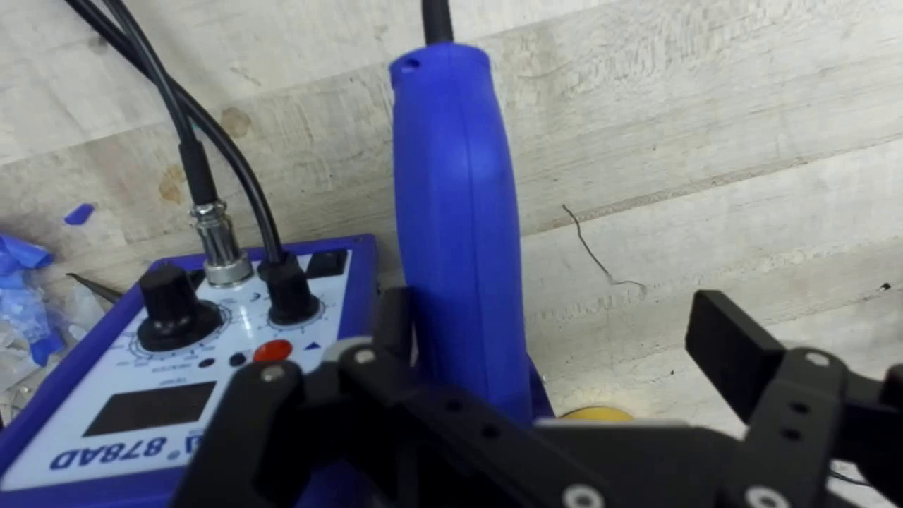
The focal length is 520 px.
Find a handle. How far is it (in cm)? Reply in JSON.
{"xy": [458, 212], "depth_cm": 14.1}
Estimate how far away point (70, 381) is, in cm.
16.0
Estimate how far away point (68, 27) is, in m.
0.20
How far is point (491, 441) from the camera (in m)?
0.08
